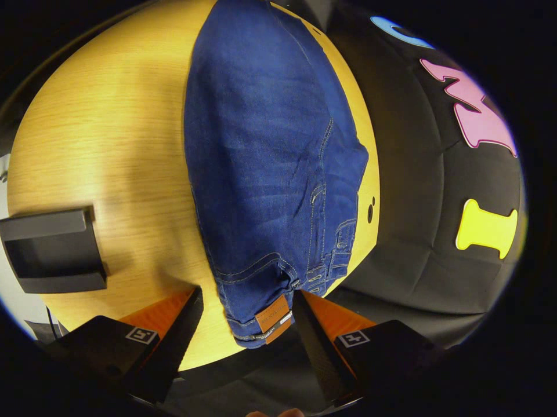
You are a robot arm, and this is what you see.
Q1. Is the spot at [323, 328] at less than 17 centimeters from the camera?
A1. Yes.

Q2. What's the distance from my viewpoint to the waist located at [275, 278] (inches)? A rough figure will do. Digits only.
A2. 6

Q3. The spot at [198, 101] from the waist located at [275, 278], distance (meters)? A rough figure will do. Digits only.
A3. 0.18

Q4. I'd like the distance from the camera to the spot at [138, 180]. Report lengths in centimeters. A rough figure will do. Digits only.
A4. 9

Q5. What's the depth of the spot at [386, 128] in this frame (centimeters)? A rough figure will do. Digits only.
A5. 45

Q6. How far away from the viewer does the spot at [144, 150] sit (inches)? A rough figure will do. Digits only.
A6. 4

